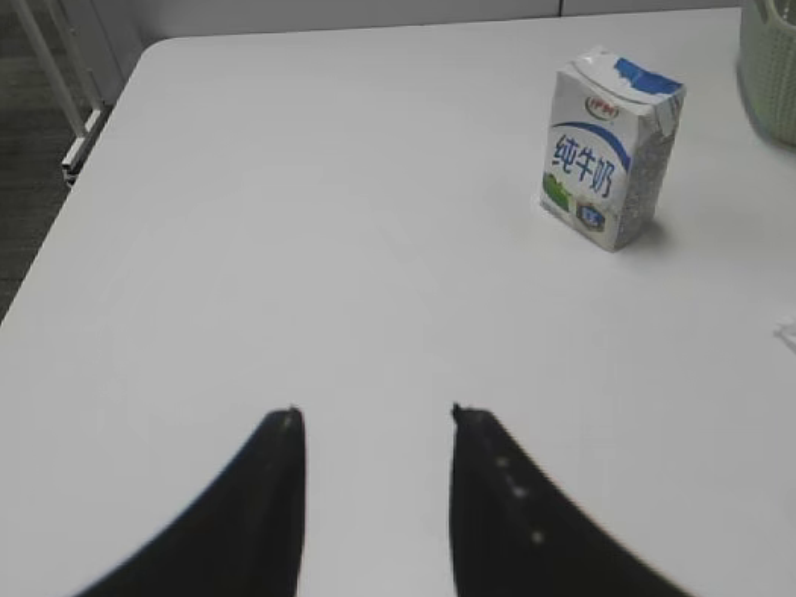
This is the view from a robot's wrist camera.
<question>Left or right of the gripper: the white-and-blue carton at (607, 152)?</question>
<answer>right</answer>
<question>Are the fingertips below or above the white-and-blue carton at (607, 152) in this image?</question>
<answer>below</answer>
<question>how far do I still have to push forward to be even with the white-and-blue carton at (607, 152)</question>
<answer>322 millimetres</answer>
